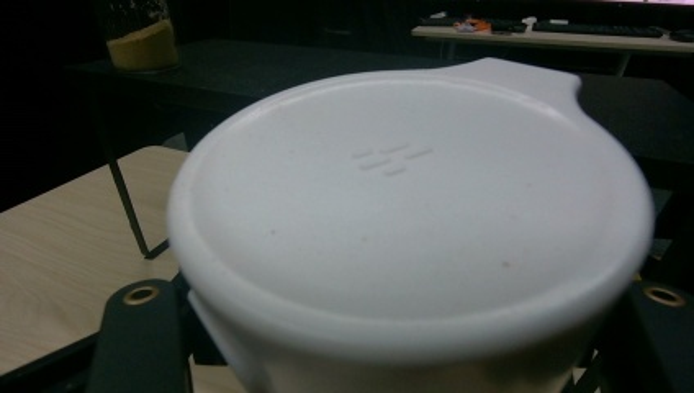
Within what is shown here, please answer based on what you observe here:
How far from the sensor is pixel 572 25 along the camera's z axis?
1528mm

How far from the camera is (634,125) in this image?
0.21 m

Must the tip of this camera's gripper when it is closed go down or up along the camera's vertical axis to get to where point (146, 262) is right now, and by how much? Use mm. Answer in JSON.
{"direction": "down", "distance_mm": 68}

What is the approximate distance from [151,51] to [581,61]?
1.78 meters

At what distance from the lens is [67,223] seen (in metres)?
0.46

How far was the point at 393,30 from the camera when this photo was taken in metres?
1.68

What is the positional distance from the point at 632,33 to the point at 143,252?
184.6 centimetres

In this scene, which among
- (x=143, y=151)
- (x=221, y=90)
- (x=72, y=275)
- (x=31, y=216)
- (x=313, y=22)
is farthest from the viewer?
(x=313, y=22)

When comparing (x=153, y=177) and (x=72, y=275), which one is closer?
(x=72, y=275)

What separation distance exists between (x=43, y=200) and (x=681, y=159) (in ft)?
2.27

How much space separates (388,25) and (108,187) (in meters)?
1.49

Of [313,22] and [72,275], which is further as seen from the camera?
[313,22]

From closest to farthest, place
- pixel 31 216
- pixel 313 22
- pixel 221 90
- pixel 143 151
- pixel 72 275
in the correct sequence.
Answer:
pixel 221 90 < pixel 72 275 < pixel 31 216 < pixel 143 151 < pixel 313 22

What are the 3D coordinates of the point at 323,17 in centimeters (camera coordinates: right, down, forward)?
(-11.1, -85.7, 169.7)

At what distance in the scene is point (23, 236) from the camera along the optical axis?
437 millimetres

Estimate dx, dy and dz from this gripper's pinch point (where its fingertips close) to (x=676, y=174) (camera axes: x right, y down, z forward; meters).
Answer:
(0.154, -0.017, 0.062)

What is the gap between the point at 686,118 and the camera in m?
0.23

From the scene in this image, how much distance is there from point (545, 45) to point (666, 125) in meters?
1.43

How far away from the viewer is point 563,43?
1385 mm

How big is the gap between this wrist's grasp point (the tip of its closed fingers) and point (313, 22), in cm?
182.4

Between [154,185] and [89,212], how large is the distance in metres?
0.09

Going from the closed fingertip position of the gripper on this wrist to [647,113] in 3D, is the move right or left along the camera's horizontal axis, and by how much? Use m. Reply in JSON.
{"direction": "right", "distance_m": 0.189}

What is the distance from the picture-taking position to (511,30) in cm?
148.2

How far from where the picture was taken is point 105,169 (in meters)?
0.59

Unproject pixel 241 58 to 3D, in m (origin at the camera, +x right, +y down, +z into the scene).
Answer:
(-0.108, -0.142, 0.364)

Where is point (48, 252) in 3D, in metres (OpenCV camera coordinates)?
(-0.346, 0.066, 0.410)

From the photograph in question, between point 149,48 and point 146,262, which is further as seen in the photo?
point 146,262
